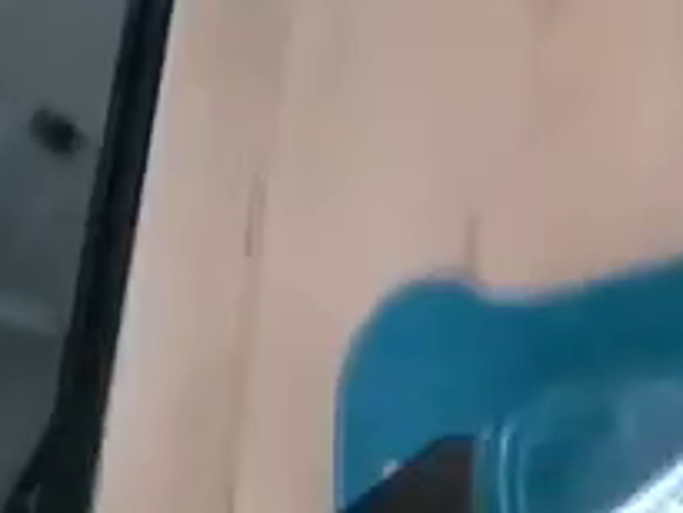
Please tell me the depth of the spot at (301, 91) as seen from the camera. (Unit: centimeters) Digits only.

36

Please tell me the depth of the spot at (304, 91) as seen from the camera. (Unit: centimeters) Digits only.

36

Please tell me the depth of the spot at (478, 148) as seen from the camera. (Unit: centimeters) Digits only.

31

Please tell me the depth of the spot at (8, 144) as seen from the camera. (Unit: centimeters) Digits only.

181

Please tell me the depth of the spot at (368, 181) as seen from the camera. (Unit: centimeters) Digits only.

33

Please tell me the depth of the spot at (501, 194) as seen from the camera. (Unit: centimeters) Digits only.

30

